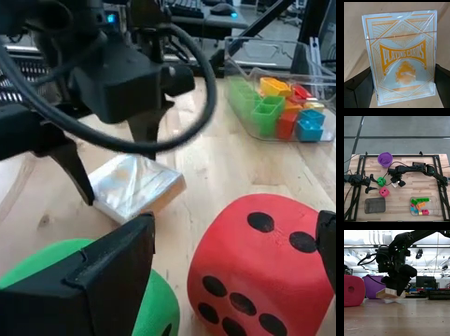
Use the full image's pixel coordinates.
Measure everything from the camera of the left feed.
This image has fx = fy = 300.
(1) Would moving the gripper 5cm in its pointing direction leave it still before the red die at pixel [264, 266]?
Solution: nope
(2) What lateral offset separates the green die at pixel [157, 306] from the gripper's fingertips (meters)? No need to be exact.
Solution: left 0.04m
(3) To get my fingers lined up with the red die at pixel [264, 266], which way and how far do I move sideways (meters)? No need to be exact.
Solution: right 0.02m
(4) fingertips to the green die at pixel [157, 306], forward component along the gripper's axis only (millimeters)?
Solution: approx. 20mm
